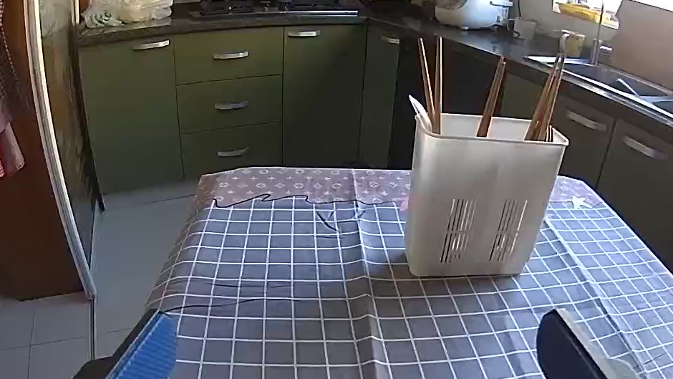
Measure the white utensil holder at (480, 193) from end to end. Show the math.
True size ≈ 16.3 cm
Opposite edges: (477, 274), (493, 119)
Apparent size = √((493 − 477)² + (274 − 119)²) = 156 px
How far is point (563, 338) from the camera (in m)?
0.094
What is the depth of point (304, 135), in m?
2.082
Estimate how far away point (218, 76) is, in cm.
174.8
